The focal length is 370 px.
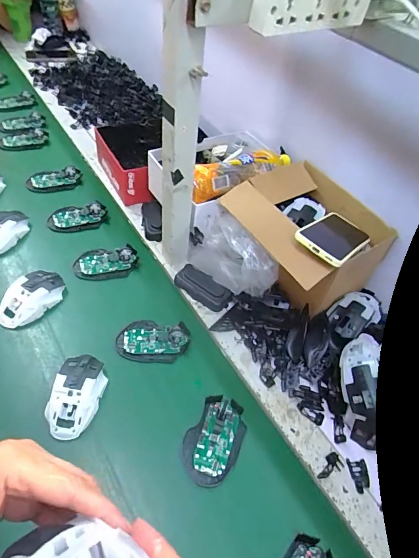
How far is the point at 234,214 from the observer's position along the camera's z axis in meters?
0.621

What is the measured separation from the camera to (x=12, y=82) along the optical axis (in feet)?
3.560

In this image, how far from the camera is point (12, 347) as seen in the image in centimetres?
57.6

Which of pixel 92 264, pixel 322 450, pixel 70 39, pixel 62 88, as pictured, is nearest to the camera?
pixel 322 450

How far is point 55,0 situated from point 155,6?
63.6 centimetres

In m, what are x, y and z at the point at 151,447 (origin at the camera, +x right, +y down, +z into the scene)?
(-0.079, 0.228, 0.502)

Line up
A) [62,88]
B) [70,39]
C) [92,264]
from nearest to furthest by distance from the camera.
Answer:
[92,264]
[62,88]
[70,39]

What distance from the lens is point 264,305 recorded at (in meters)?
0.638

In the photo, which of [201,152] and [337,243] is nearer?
[337,243]

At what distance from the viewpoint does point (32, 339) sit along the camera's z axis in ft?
1.923

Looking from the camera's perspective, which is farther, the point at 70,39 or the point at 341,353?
the point at 70,39

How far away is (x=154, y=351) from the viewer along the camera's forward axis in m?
0.586

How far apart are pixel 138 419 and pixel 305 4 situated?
554 millimetres

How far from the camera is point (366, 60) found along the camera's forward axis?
1.653 feet

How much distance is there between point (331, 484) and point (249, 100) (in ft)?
2.223

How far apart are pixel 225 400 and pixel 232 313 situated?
15.5cm

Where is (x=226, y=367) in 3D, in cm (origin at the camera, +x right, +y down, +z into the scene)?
(2.7, 13.9, 58.0)

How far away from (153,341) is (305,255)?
272 mm

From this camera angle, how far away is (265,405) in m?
0.554

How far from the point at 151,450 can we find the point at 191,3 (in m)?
0.534

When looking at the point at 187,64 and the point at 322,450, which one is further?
the point at 322,450

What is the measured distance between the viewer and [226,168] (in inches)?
25.38

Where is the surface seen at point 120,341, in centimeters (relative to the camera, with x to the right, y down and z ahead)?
(-14.4, 10.0, 59.8)
